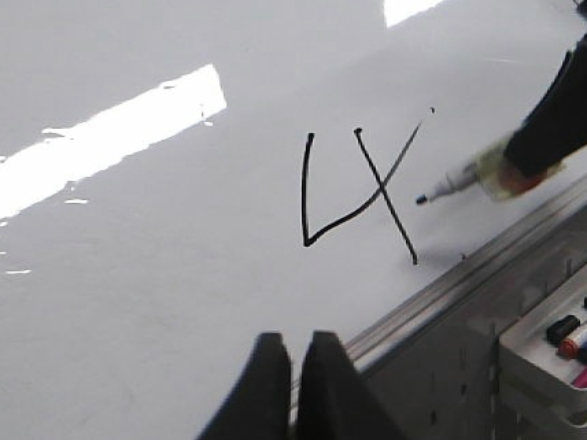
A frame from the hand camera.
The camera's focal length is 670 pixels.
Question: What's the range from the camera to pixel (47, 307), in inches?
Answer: 14.2 inches.

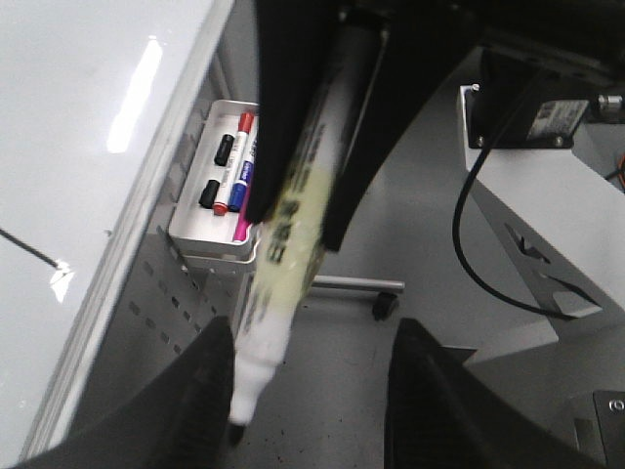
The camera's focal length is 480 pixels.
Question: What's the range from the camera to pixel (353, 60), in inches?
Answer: 5.2 inches.

